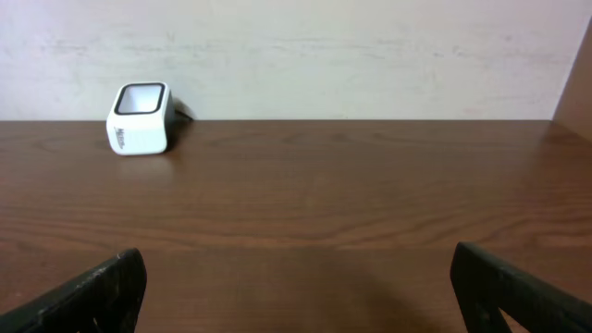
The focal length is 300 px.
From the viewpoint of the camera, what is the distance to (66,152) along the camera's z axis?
0.496 meters

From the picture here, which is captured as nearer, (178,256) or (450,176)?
(178,256)

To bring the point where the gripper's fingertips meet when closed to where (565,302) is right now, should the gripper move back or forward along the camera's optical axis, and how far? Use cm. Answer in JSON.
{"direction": "back", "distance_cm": 3.6}

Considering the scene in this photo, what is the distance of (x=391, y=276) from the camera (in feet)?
0.926

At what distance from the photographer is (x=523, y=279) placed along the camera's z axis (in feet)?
0.222

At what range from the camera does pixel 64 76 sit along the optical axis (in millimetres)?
563

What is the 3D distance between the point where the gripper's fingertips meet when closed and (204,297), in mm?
204

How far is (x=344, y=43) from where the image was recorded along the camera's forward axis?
0.538 m

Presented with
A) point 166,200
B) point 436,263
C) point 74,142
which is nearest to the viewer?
point 436,263

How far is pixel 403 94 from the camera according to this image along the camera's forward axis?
587mm

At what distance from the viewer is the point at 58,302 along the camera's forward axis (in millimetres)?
65

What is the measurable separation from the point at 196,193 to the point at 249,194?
2.77 inches

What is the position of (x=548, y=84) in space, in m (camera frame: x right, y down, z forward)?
(0.497, -0.157, 0.579)

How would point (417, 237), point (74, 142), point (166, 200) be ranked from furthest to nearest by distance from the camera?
1. point (74, 142)
2. point (166, 200)
3. point (417, 237)

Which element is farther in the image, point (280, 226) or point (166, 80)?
point (166, 80)

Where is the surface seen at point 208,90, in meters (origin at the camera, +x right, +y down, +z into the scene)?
(-0.163, -0.145, 0.578)

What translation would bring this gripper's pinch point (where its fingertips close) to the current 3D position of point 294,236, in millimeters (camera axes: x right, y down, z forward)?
(2, 43, 233)

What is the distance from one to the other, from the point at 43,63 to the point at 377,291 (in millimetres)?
681

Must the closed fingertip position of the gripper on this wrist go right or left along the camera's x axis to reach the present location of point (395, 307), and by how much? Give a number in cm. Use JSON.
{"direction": "right", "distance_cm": 8.7}

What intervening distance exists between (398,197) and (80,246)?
37.1 centimetres

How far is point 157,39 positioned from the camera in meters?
0.531

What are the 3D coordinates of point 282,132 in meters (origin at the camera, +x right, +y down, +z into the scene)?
(-0.020, -0.060, 0.553)

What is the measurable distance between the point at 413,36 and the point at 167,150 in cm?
47.1

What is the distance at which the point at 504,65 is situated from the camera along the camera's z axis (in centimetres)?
55.9

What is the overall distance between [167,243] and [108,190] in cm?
15.1

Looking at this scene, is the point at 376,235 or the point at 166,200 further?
the point at 166,200

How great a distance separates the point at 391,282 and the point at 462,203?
16.8 cm
